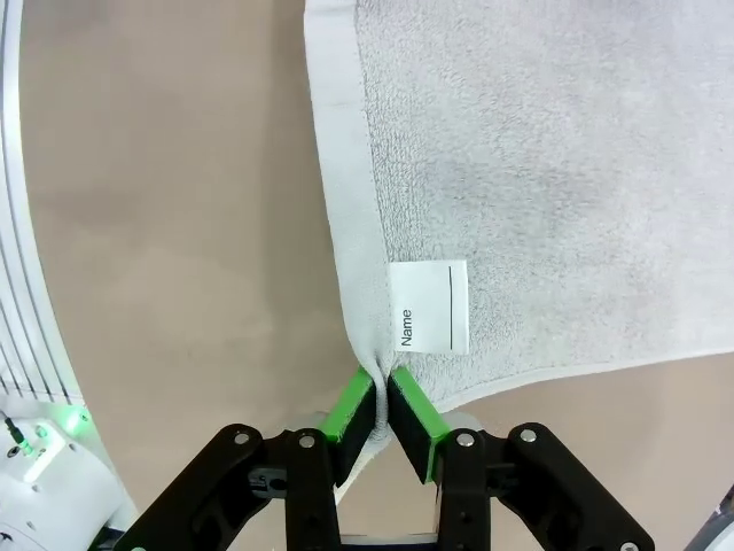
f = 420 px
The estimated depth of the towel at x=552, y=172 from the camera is 165 mm.
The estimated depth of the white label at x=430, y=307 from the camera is 182 mm.
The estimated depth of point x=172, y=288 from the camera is 180 mm.
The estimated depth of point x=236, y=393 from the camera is 204 mm.
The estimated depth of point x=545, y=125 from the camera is 157 mm.
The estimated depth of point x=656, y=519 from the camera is 288 mm.
